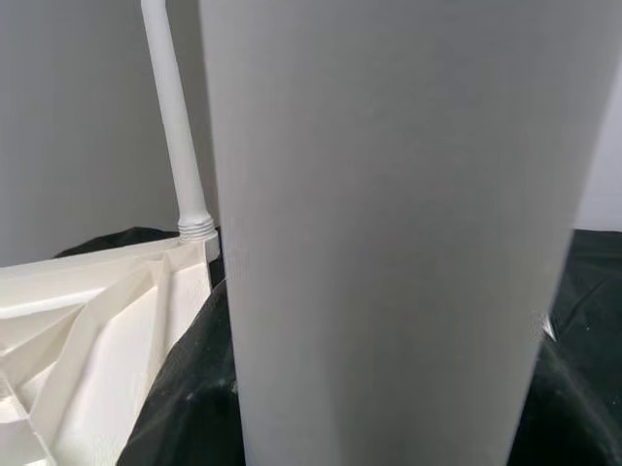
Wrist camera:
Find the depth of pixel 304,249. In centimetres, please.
5.3

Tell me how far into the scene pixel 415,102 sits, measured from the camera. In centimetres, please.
4.6

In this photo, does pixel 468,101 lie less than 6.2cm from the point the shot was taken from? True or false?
True

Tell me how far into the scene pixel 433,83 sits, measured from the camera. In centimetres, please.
4.5

